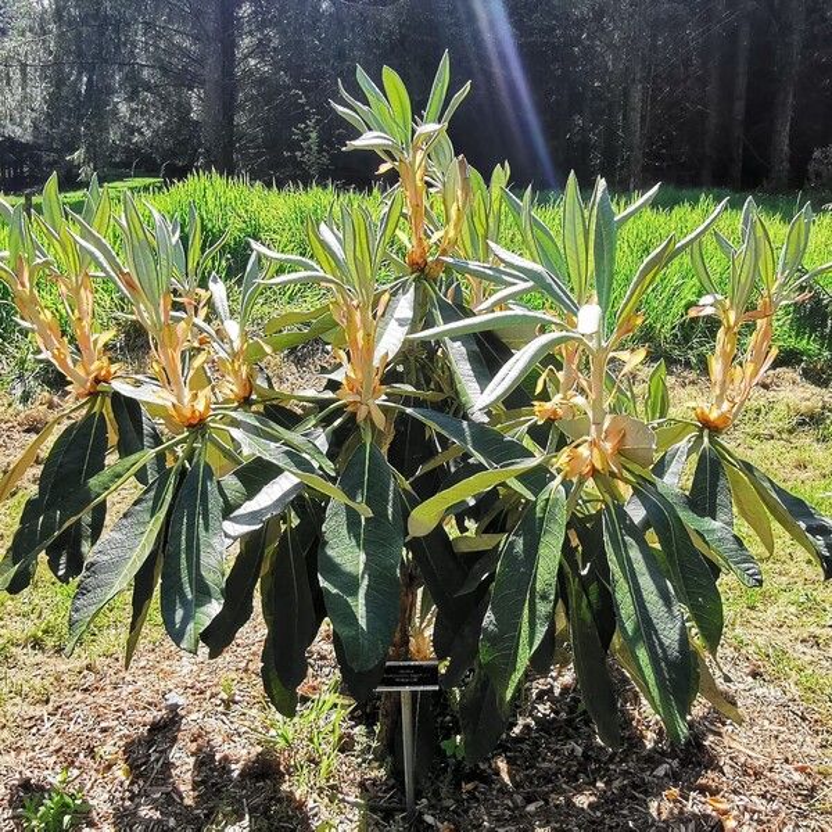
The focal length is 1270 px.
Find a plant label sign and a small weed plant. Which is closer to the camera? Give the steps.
Plant label sign: pixel (409, 676), depth ≈ 194.7 cm
Small weed plant: pixel (54, 809), depth ≈ 214.5 cm
Comparison: 194.7 < 214.5
Answer: plant label sign
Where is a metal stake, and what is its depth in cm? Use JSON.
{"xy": [408, 750], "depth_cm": 209.3}
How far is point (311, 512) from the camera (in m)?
1.81
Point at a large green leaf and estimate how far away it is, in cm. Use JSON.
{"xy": [651, 621], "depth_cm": 153.6}
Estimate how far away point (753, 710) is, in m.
2.45
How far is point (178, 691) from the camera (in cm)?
249.7
